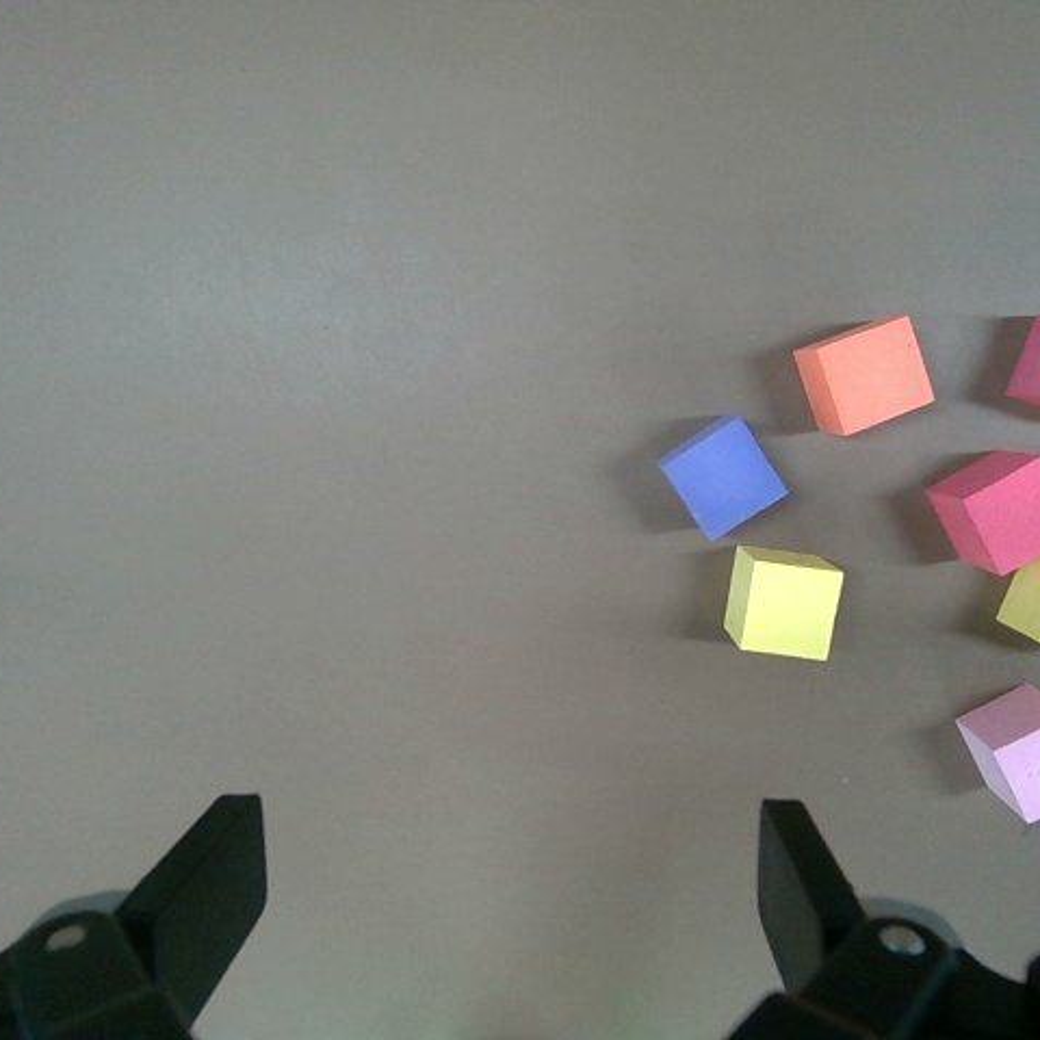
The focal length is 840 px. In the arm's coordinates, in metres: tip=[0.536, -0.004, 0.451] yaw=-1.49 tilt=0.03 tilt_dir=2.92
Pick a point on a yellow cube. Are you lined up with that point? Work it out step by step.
Yellow cube: pixel (785, 594)
Going straight down, the gripper lands at: (556, 538)
Gap right in the picture ≈ 0.154 m
Gap up in the picture ≈ -0.034 m
Picture right, in the arm's axes = (cos(yaw), sin(yaw)) = (cos(-1.49), sin(-1.49)) = (0.081, -0.997)
Picture up, in the arm's axes = (-sin(yaw), cos(yaw)) = (0.997, 0.081)
Move = gap right * picture right + gap up * picture up = 0.154 * (0.081, -0.997) + (-0.034) * (0.997, 0.081) = (-0.021, -0.156) m
Target = tip + move = (0.536, -0.004) + (-0.021, -0.156) = (0.515, -0.160) m
Distance to move = sqrt((-0.021)^2 + (-0.156)^2) = 0.157 m
Lined up (within 0.02 m)? 0.157 >= 0.02, so no
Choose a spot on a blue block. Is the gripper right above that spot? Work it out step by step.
Blue block: pixel (722, 475)
Going straight down, the gripper lands at: (556, 538)
Gap right in the picture ≈ 0.111 m
Gap up in the picture ≈ 0.047 m
Picture right, in the arm's axes = (cos(yaw), sin(yaw)) = (cos(-1.49), sin(-1.49)) = (0.081, -0.997)
Picture up, in the arm's axes = (-sin(yaw), cos(yaw)) = (0.997, 0.081)
Move = gap right * picture right + gap up * picture up = 0.111 * (0.081, -0.997) + 0.047 * (0.997, 0.081) = (0.056, -0.107) m
Target = tip + move = (0.536, -0.004) + (0.056, -0.107) = (0.592, -0.111) m
Distance to move = sqrt(0.056^2 + (-0.107)^2) = 0.121 m
Lined up (within 0.02 m)? 0.121 >= 0.02, so no
